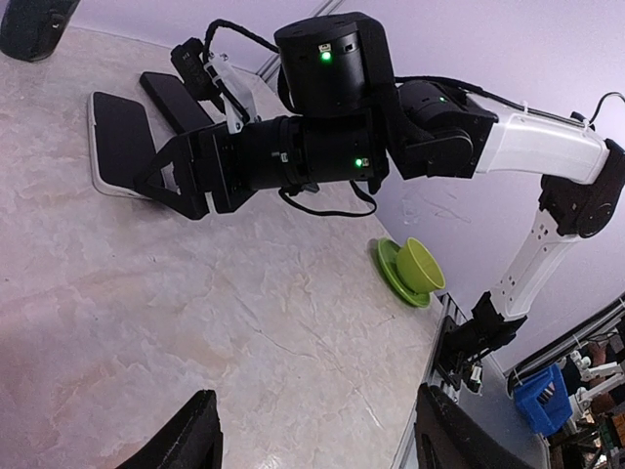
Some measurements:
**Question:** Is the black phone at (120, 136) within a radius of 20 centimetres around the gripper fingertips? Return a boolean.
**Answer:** False

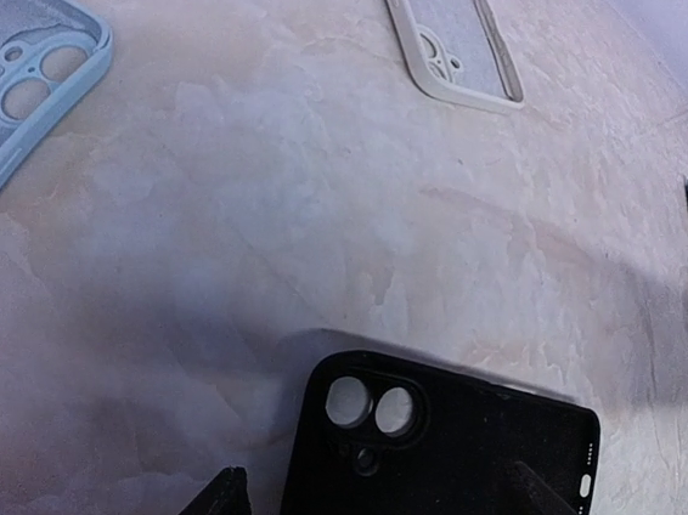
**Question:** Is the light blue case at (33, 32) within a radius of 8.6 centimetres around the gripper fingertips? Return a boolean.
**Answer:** False

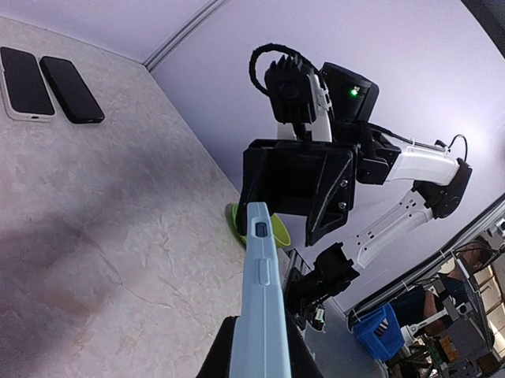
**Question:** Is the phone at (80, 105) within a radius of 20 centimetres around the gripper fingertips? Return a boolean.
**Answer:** False

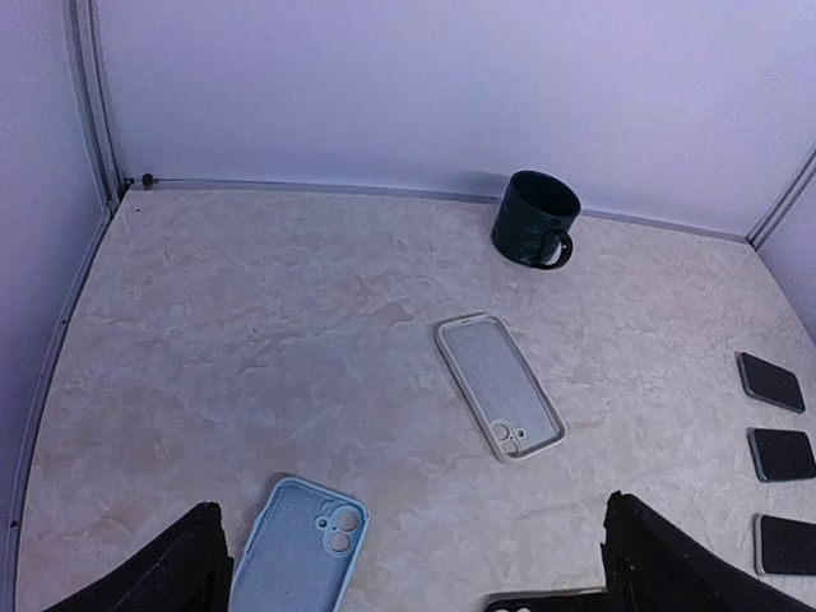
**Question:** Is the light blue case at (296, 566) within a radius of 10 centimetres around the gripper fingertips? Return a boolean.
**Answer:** False

